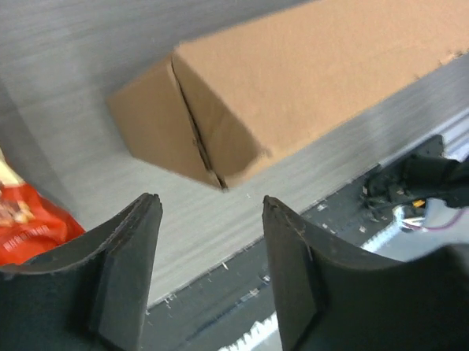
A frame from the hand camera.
- Which way in the frame, right or left, does the snack bag seen at (x=13, y=224) need to be nudged to align with the gripper?
- right
- quick one: does the snack bag seen at (x=13, y=224) move right or left to get to the cardboard seen at (x=242, y=95)?
- right
- which direction in depth does the snack bag seen at (x=13, y=224) travel to get to the cardboard seen at (x=242, y=95): farther from the camera or closer to it?
- closer
